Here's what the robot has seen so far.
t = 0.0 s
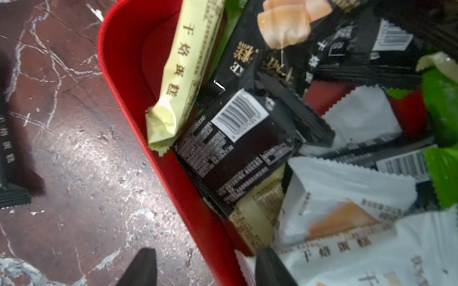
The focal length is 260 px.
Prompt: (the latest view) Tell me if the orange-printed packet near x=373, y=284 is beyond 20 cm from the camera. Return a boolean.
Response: False

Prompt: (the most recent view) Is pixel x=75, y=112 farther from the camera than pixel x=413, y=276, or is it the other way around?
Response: Pixel x=75, y=112

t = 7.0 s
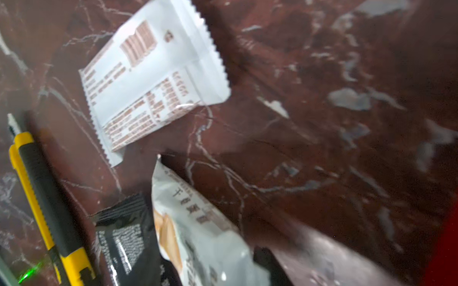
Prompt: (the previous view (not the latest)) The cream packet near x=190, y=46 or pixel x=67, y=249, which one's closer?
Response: The cream packet near x=190, y=46

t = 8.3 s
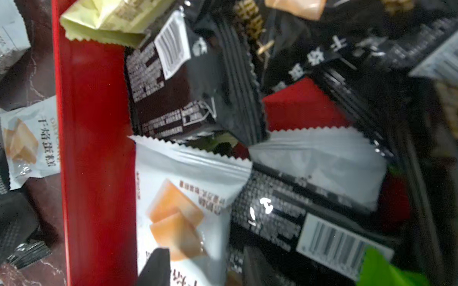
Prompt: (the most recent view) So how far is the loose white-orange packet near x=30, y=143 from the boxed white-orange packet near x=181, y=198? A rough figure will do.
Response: 12 cm

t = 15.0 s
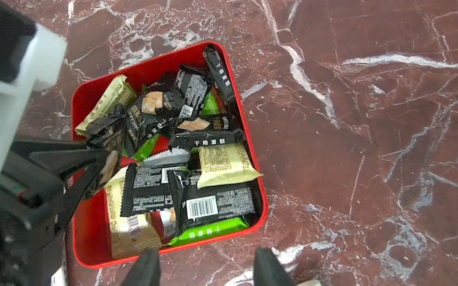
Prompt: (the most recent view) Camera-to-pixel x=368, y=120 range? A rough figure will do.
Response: 29 cm

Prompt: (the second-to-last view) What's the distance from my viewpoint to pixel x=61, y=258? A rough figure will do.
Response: 19 cm

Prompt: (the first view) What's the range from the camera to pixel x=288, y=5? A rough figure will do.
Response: 11 cm

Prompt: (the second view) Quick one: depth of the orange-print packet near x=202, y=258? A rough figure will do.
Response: 9 cm

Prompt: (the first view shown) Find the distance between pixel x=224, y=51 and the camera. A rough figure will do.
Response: 12 cm

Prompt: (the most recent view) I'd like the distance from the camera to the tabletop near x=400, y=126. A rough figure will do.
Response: 28 cm

